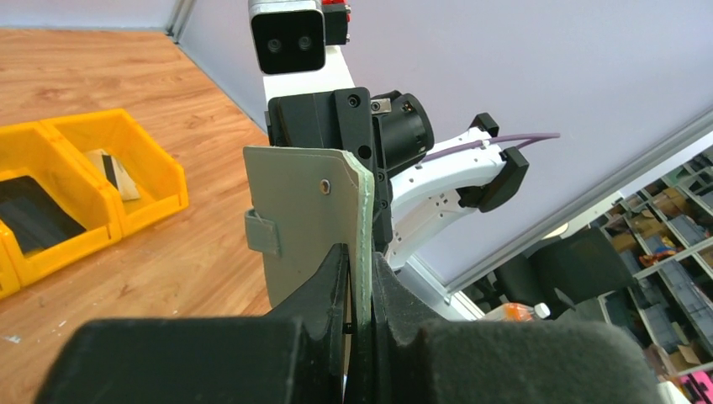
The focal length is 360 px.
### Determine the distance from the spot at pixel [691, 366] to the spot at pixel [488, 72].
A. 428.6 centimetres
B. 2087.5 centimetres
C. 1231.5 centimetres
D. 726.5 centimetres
A.

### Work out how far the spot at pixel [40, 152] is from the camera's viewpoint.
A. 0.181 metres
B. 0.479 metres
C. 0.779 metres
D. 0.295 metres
B.

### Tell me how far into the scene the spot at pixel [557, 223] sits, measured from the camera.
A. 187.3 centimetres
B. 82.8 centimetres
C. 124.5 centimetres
B.

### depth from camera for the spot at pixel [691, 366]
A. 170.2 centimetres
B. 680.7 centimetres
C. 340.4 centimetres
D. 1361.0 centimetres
C.

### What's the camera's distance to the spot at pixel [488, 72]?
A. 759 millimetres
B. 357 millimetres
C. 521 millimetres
A.

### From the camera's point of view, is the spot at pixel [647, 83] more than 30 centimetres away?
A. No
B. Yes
B.

